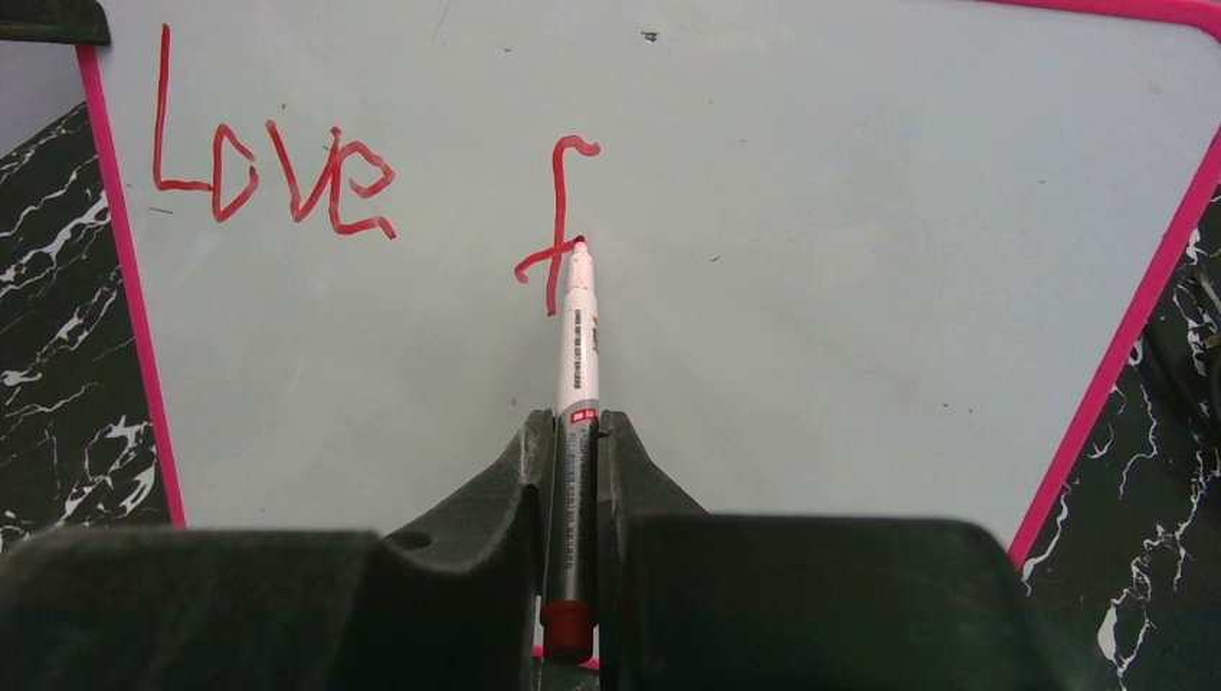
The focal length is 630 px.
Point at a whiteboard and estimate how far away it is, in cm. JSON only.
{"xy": [876, 197], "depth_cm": 18.4}
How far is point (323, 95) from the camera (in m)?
0.198
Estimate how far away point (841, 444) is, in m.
0.218
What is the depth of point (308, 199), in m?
0.213
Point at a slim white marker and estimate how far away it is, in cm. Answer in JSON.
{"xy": [578, 416], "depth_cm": 13.9}
